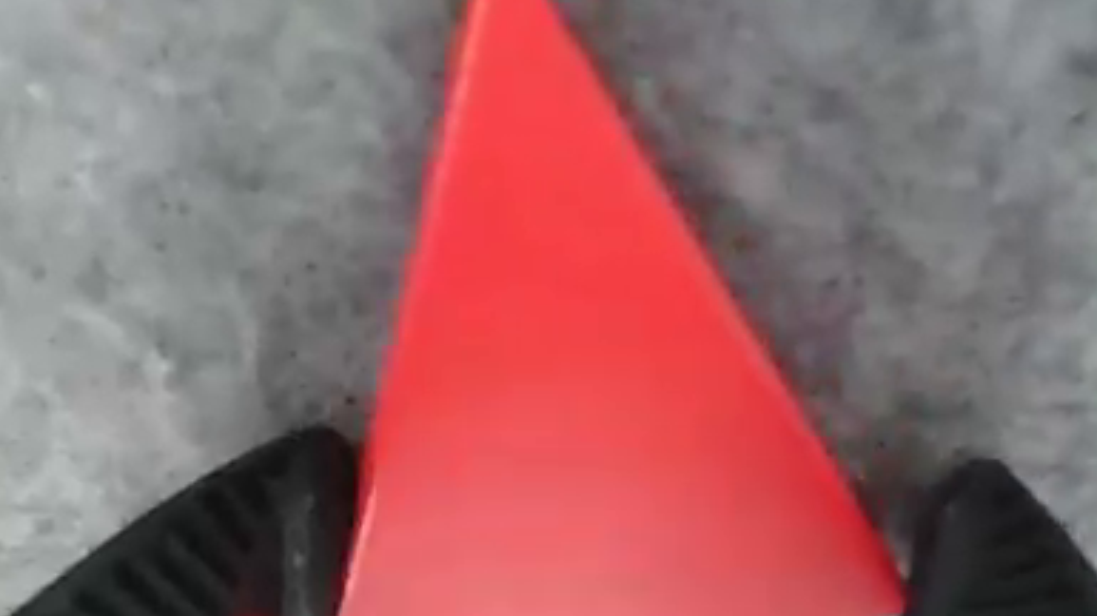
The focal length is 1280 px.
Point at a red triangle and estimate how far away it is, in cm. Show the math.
Position in the image: (614, 531)
Endpoints: (378, 405), (862, 516)
Span in pixels = √((862 - 378)² + (516 - 405)²) = 497 px
Actual span ≈ 4.1 cm
Distance from the camera = focal length · actual span / span in pixels = 1280 · 4.1 / 497 = 10.6 cm
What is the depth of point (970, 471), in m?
0.106
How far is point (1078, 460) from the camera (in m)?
0.107
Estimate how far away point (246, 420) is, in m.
0.108
